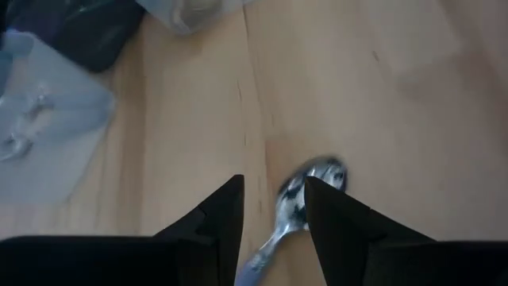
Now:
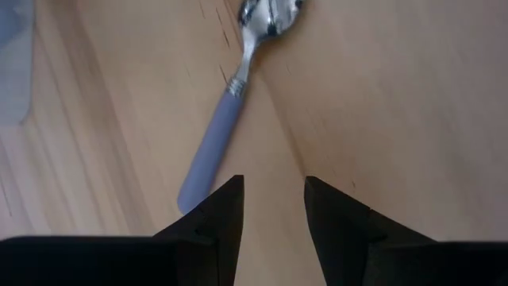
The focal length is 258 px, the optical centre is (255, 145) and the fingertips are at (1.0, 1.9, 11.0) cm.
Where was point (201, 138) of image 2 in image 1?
out of view
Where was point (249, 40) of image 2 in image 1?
[282, 226]
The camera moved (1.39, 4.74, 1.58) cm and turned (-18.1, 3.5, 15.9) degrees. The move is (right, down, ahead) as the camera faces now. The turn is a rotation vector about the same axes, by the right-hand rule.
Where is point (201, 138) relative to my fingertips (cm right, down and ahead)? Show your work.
In image 1: out of view, so can't triangulate
Depth by eye ≈ 16.1 cm
Right of the camera = (x - centre x) × depth / focal length = (201 - 255) × 16.1 / 258 = -3.4 cm
Down from the camera = (y - centre y) × depth / focal length = (138 - 145) × 16.1 / 258 = -0.4 cm
Offset = (right, down, depth) - fingertips = (-3.4, -0.4, 16.1) - (1.0, 1.9, 11.0) = (-4.4, -2.3, 5.1) cm
Would closing now pinch that exact spot? no
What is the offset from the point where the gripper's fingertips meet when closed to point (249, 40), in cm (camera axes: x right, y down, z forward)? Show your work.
In image 1: (282, 226)
Lens distortion: small
Without the rotation = (282, 226) rotated by (18.1, -3.5, -15.9) degrees = (275, 135)
Disparity in y = 135 - 40 = 95 px
Pixels from centre = 135 - 145 = -10 px
Depth = (focal length × move down - pixels from centre × move ahead) / disparity = (258 × 4.74 - (-10) × 1.58) / 95 = (1222.92 - (-15.8)) / 95 = 1238.72 / 95 = 13.0 cm
Right of the camera = (x - centre x) × depth / focal length = (249 - 255) × 13.0 / 258 = -0.3 cm
Down from the camera = (y - centre y) × depth / focal length = (40 - 145) × 13.0 / 258 = -5.3 cm
Offset = (right, down, depth) - fingertips = (-0.3, -5.3, 13.0) - (1.0, 1.9, 11.0) = (-1.3, -7.2, 2.0) cm
Would closing now pinch that exact spot? no
